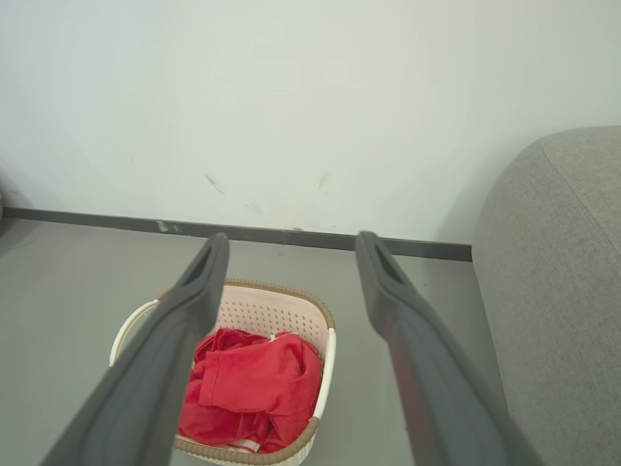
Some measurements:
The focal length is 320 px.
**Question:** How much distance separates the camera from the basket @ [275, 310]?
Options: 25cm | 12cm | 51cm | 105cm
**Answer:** 51cm

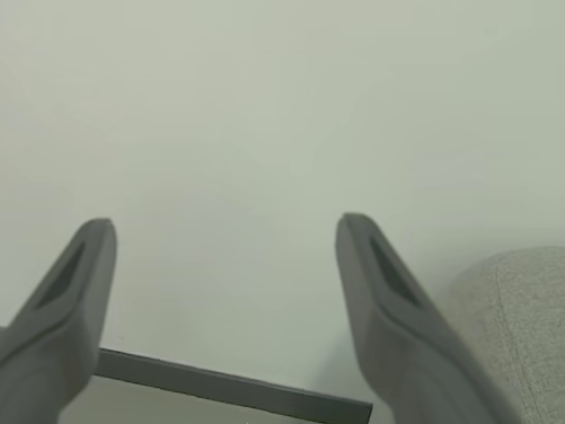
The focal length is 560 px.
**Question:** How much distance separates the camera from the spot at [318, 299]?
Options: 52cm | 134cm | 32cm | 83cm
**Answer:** 52cm

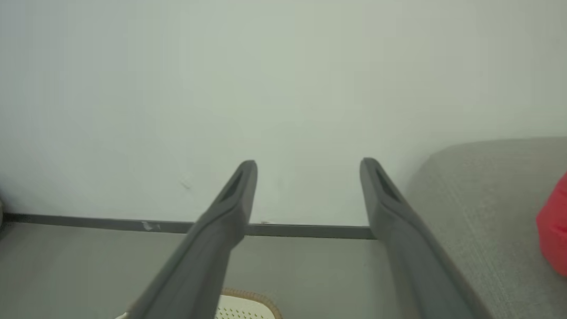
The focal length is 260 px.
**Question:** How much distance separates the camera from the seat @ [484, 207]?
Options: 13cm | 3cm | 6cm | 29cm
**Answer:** 29cm

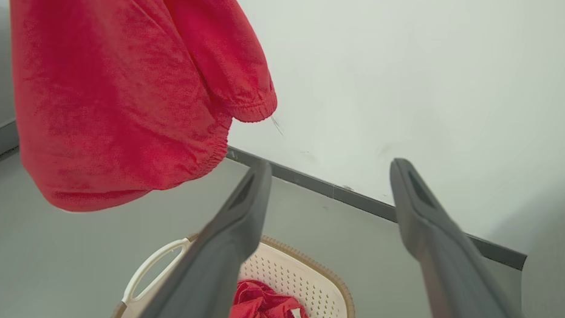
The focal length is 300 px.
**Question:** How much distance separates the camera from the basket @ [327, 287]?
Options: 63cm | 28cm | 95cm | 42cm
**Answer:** 42cm

